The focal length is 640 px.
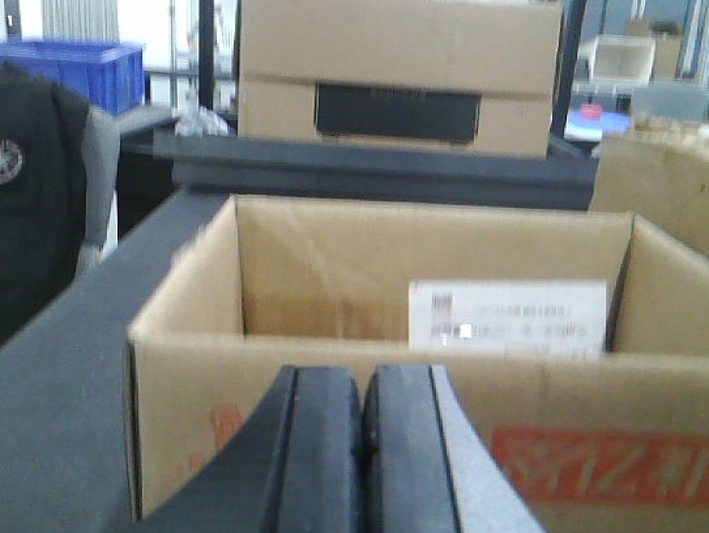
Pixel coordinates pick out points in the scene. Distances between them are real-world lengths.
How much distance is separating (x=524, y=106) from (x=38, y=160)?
751 millimetres

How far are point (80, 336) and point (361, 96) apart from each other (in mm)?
565

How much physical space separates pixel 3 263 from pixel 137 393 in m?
0.915

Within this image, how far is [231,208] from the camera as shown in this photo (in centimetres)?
35.0

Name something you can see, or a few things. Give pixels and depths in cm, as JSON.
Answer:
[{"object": "open tan cardboard box", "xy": [327, 272], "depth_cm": 37.4}]

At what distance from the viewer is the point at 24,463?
1.223 ft

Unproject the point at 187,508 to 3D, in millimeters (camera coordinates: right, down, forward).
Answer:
(-17, 25, 70)

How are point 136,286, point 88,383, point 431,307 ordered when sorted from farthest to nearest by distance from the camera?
point 136,286
point 88,383
point 431,307

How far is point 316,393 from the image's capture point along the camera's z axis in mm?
93

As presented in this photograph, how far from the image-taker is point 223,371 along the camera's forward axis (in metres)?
0.213

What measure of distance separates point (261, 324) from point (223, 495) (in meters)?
0.322

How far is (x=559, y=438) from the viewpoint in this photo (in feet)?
0.727

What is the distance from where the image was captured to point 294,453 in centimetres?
8.1

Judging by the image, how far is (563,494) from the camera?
23.3cm

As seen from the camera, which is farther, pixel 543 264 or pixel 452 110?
pixel 452 110

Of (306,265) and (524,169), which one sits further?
(524,169)

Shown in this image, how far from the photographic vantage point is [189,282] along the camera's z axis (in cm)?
28.4

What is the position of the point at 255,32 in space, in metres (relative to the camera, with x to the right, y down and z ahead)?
(-0.142, -0.336, 0.906)
